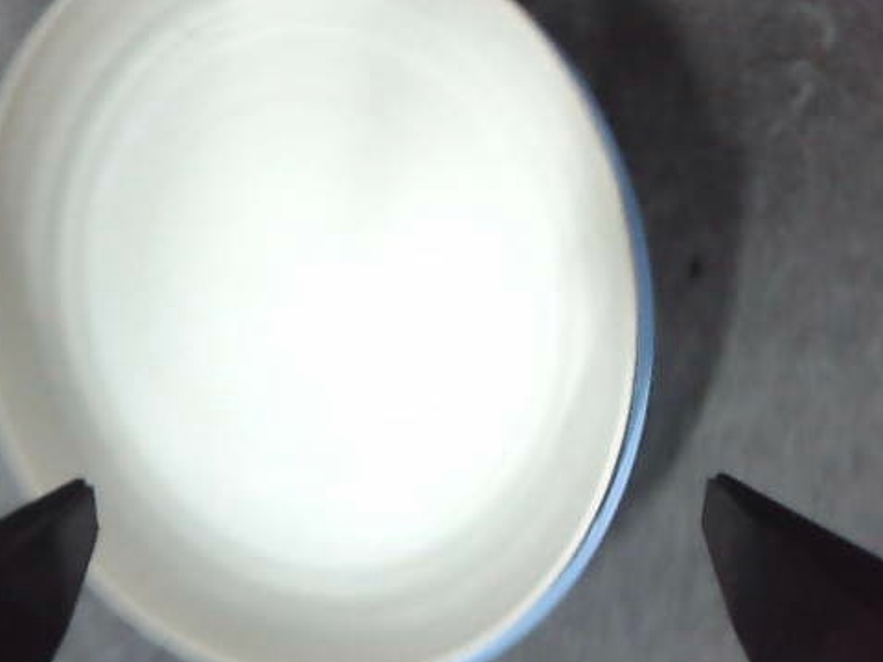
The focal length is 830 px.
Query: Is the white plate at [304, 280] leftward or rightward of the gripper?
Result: Looks like left.
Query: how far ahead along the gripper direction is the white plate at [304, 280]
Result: The white plate at [304, 280]: 0.128 m.
